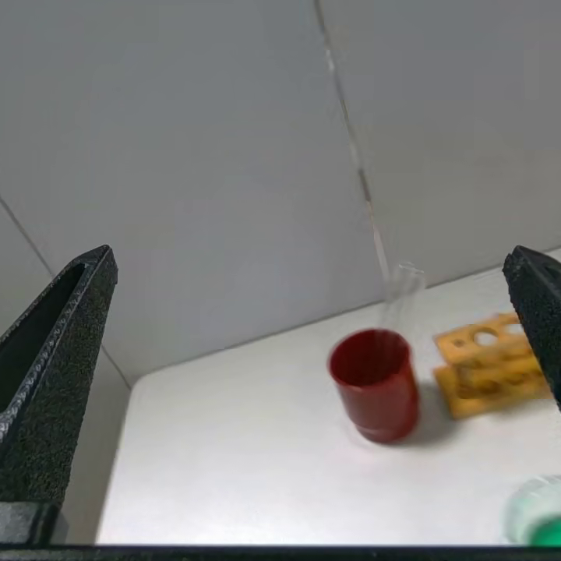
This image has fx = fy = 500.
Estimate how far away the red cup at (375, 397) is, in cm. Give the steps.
Physical span: about 11.2 cm
Edge pixels: (364, 331), (383, 442)
Span in pixels = sqrt((383 - 364)^2 + (442 - 331)^2) = 113 px
Distance from the camera = focal length * physical span / span in pixels = 500 * 11.2 / 113 = 49.6 cm
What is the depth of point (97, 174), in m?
0.57
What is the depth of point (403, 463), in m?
0.48
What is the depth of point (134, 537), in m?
0.52
